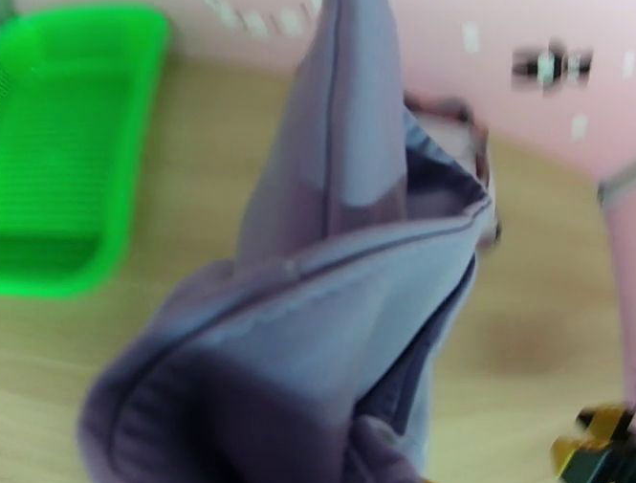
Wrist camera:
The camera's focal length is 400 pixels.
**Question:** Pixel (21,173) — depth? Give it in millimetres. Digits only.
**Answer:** 380

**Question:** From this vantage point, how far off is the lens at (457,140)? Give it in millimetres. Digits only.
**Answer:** 521

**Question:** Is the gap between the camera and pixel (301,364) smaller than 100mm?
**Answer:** Yes

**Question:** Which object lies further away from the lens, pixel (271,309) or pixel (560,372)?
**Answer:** pixel (560,372)

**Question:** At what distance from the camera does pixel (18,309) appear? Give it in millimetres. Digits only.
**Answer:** 337

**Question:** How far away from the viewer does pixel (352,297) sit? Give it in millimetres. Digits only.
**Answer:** 78

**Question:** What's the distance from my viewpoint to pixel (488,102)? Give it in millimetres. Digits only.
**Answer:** 580

